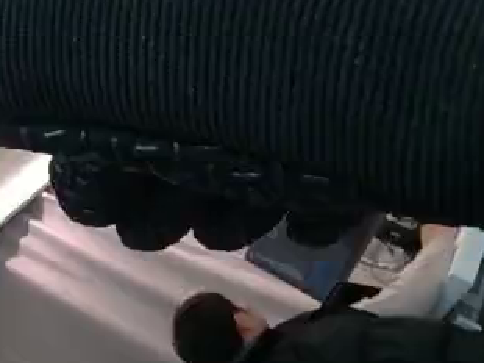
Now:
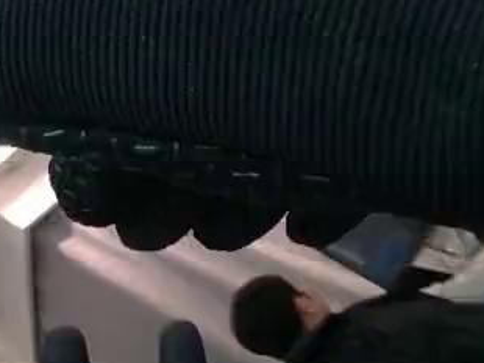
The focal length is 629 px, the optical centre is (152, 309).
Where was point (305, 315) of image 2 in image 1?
[243, 330]
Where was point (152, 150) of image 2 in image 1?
on the gripper
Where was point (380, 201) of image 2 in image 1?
on the gripper
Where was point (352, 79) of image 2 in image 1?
on the gripper
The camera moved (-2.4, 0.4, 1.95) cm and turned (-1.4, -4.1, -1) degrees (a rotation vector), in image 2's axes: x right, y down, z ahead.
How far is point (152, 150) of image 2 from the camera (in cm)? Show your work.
Match in image 1: it moves with the camera, so can't triangulate
Depth by eye ≈ 7.4 cm
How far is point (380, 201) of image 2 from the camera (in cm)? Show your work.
Match in image 1: it moves with the camera, so can't triangulate
Depth by eye ≈ 6.8 cm
